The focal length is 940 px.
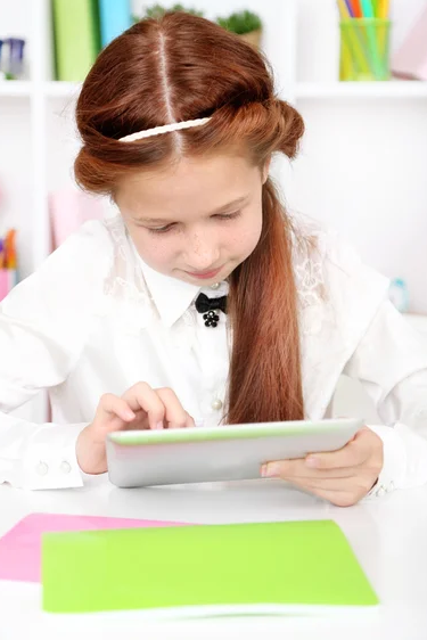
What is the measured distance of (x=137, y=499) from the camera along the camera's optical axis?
109cm

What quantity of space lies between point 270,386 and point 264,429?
0.45 meters

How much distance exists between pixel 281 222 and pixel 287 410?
295 millimetres

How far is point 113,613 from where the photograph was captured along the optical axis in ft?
2.49

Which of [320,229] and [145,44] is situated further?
[320,229]

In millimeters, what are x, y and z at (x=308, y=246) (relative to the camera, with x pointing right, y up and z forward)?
(155, 121, 1540)

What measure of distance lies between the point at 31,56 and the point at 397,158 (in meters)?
1.03

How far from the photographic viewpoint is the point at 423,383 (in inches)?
55.9

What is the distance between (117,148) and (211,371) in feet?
1.49

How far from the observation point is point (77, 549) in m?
0.90

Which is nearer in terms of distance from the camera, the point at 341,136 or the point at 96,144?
the point at 96,144

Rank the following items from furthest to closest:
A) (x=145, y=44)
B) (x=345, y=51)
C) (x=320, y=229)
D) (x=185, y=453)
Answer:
(x=345, y=51), (x=320, y=229), (x=145, y=44), (x=185, y=453)

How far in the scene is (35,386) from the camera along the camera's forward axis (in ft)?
4.65

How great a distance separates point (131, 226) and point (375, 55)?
137cm

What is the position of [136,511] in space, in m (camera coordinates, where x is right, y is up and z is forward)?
(-0.09, -0.21, 1.05)

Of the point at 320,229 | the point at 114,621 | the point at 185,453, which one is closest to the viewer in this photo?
the point at 114,621

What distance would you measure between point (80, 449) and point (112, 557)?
0.30 meters

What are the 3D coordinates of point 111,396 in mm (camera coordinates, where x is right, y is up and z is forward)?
(-119, -90, 1093)

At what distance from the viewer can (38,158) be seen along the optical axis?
238 centimetres

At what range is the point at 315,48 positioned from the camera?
260 centimetres

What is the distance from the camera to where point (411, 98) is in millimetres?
2584

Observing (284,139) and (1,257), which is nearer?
(284,139)

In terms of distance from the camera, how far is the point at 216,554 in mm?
886
